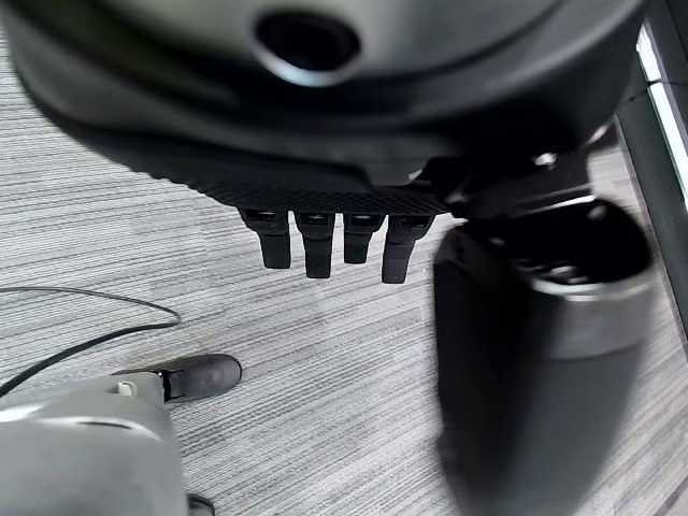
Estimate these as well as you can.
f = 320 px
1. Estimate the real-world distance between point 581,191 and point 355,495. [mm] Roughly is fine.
approx. 704 millimetres
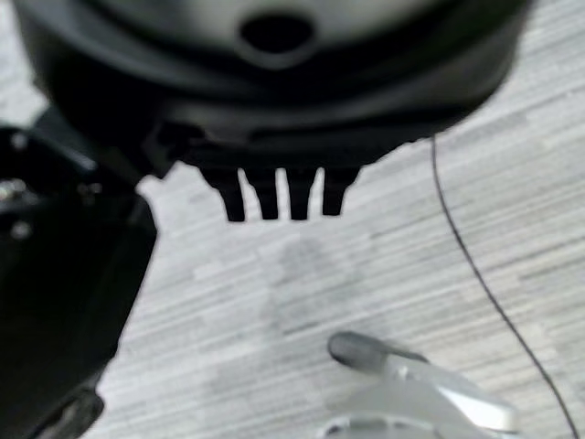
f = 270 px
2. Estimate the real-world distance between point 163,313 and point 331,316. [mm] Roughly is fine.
approx. 432 millimetres
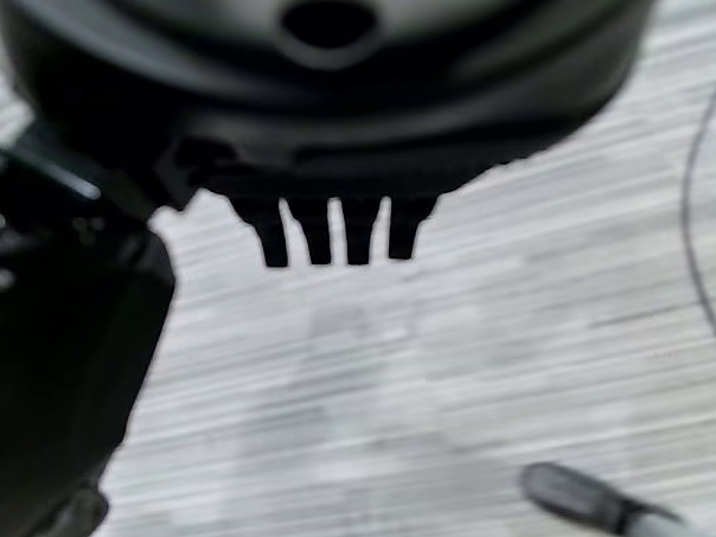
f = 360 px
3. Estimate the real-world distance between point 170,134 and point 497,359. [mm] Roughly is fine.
approx. 595 millimetres
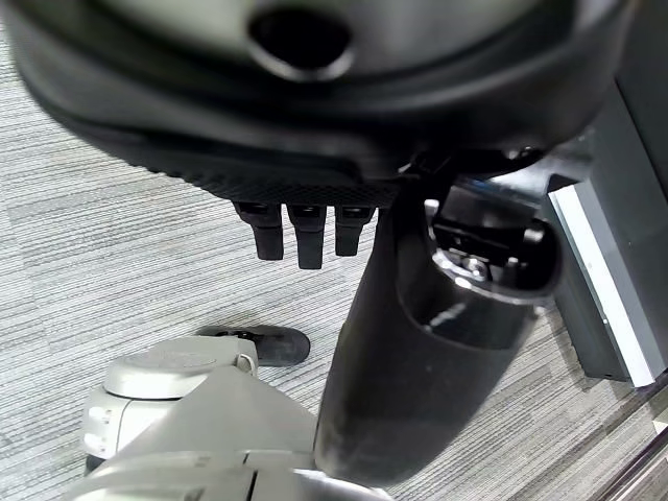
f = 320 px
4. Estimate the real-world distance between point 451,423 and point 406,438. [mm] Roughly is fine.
approx. 12 millimetres
